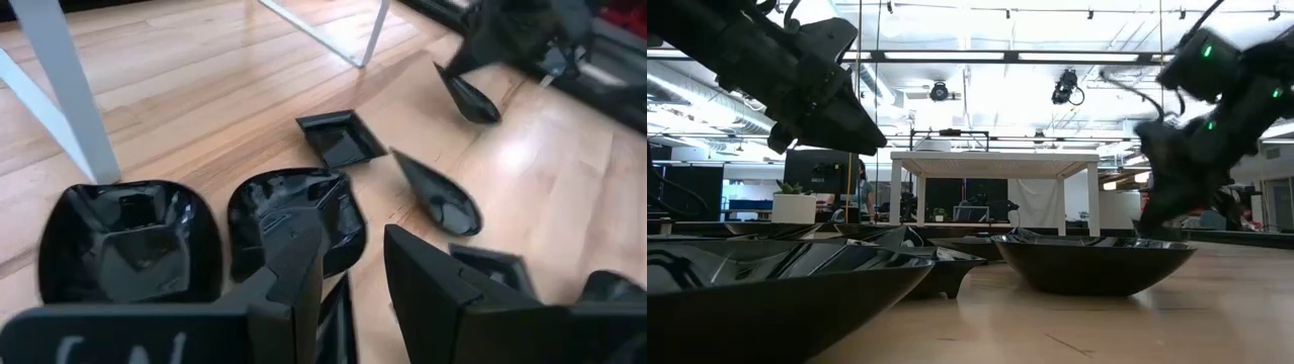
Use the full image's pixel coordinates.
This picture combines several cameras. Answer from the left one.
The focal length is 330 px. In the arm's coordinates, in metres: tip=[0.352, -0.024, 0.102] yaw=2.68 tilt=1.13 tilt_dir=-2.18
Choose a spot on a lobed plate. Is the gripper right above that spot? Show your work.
Lobed plate: at (253, 210)
Spot straight below the gripper: (288, 345)
Offset right in the picture ≈ -0.034 m
Offset up in the picture ≈ 0.070 m
Picture right, in the arm's axes = (cos(yaw), sin(yaw)) = (cos(2.68), sin(2.68)) = (-0.895, 0.445)
Picture up, in the arm's axes = (-sin(yaw), cos(yaw)) = (-0.445, -0.895)
Move = offset right × picture right + offset up × picture up = -0.034 × (-0.895, 0.445) + 0.070 × (-0.445, -0.895) = (-0.001, -0.078) m
New position = tip + move = (0.352, -0.024) + (-0.001, -0.078) = (0.351, -0.102) m
Length of the move = √((-0.001)² + (-0.078)²) = 0.078 m
Lined up (within 0.02 m)? 0.078 ≥ 0.02, so no
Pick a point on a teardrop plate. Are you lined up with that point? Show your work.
Teardrop plate: at (470, 96)
Spot straight below the gripper: (288, 345)
Offset right in the picture ≈ 0.183 m
Offset up in the picture ≈ 0.275 m
Picture right, in the arm's axes = (cos(yaw), sin(yaw)) = (cos(2.68), sin(2.68)) = (-0.895, 0.445)
Picture up, in the arm's axes = (-sin(yaw), cos(yaw)) = (-0.445, -0.895)
Move = offset right × picture right + offset up × picture up = 0.183 × (-0.895, 0.445) + 0.275 × (-0.445, -0.895) = (-0.286, -0.165) m
New position = tip + move = (0.352, -0.024) + (-0.286, -0.165) = (0.066, -0.189) m
Length of the move = √((-0.286)² + (-0.165)²) = 0.330 m
Lined up (within 0.02 m)? 0.330 ≥ 0.02, so no
